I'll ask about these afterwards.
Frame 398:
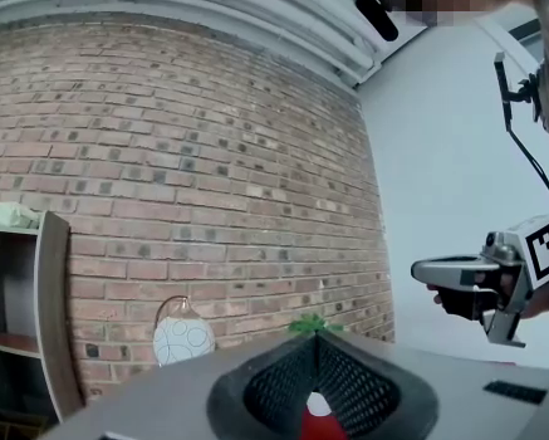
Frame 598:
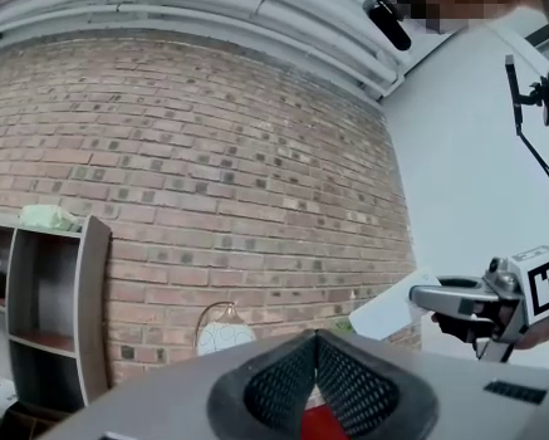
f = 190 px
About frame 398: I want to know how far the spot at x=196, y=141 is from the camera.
The spot at x=196, y=141 sits about 0.686 m away.
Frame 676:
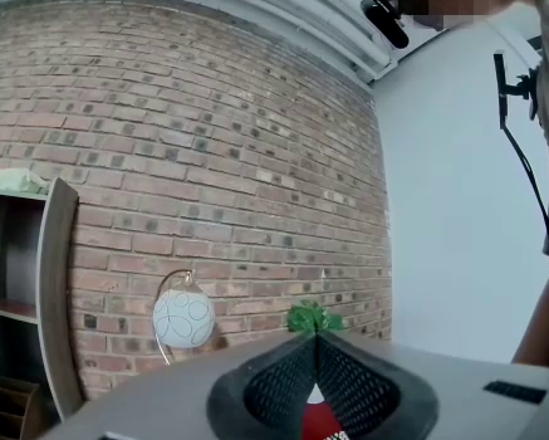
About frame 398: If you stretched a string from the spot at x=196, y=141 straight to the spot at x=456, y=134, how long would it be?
About 1.281 m, straight-line.
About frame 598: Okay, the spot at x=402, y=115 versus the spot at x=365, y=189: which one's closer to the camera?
The spot at x=365, y=189 is the nearer one.
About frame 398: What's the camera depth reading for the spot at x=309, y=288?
It's roughly 0.716 m from the lens.
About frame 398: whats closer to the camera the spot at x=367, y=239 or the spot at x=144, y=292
I'd say the spot at x=144, y=292.
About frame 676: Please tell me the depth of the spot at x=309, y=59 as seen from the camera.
Somewhere near 1.047 m.
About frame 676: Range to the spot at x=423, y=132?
About 0.916 m from the camera.
